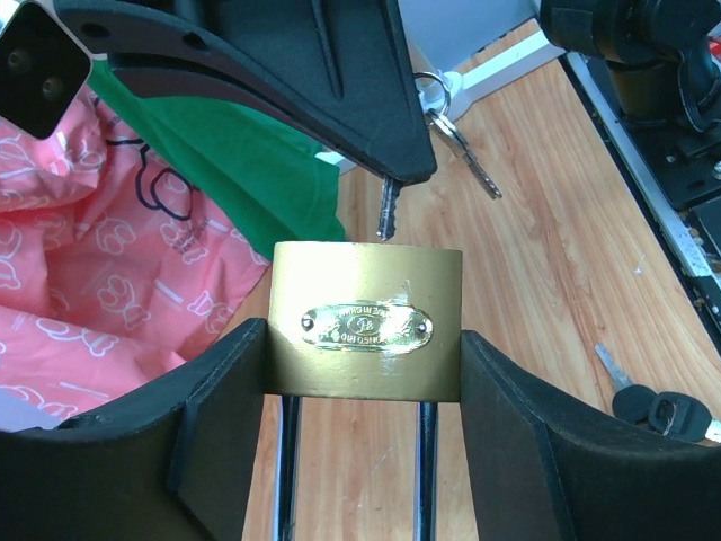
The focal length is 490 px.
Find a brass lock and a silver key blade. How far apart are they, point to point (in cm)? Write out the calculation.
Brass lock: pixel (366, 298), depth ≈ 13.8 cm
Silver key blade: pixel (622, 380), depth ≈ 29.8 cm
Offset in the image plane ≈ 16.8 cm
Depth offset = 29.8 - 13.8 = 16.0 cm
Straight-line distance = sqrt(offset in the image plane^2 + depth offset^2) = sqrt(16.8^2 + 16.0^2) = 23.2 cm
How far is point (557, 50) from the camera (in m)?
0.49
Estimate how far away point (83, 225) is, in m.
0.50
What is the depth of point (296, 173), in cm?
36.8
